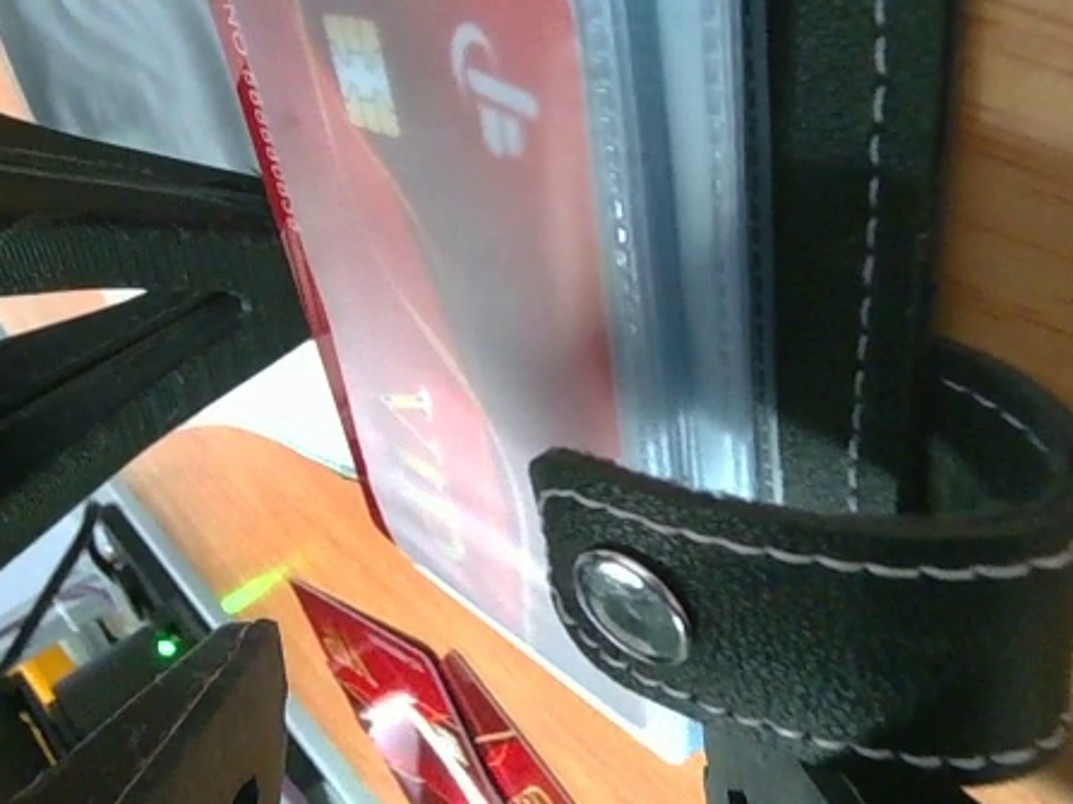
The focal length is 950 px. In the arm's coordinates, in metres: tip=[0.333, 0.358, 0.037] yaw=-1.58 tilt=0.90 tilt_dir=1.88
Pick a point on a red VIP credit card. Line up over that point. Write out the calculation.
Red VIP credit card: at (411, 90)
Where the gripper would land: (668, 538)
Offset right in the image: about -0.024 m
Offset up in the image: about 0.051 m
Image right, in the arm's axes = (cos(yaw), sin(yaw)) = (cos(-1.58), sin(-1.58)) = (-0.009, -1.000)
Image up, in the arm's axes = (-sin(yaw), cos(yaw)) = (1.000, -0.009)
Move = offset right * image right + offset up * image up = -0.024 * (-0.009, -1.000) + 0.051 * (1.000, -0.009) = (0.051, 0.024) m
Target = tip + move = (0.333, 0.358) + (0.051, 0.024) = (0.384, 0.382) m
Length of the move = sqrt(0.051^2 + 0.024^2) = 0.056 m
Lined up already (within 0.02 m)? 0.056 >= 0.02, so no
